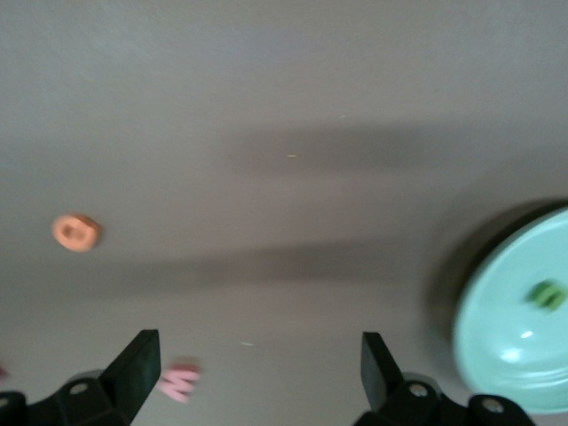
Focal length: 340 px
> Quick one: depth of the green plate at [506, 354]? Give it in cm. Roughly is fine. Spell it out.
thirty centimetres
> In this photo, does the surface at [408, 185] lie less than 10 centimetres from the point the shot was taken from?
no
> Estimate how far the surface at [539, 88] lies from the green plate at [506, 354] in the physical scene. Give it in cm. Roughly is fine. Spell it out.
twenty-two centimetres
